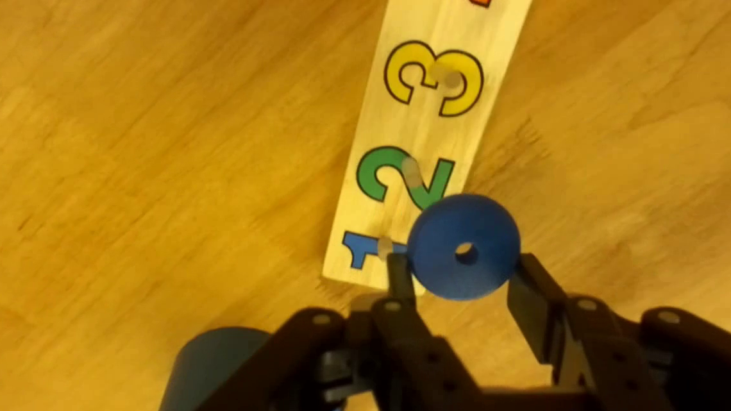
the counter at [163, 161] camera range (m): 0.22
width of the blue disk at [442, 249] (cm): 4
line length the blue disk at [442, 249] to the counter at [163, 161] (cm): 14
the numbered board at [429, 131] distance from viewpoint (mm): 214
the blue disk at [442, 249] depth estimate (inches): 6
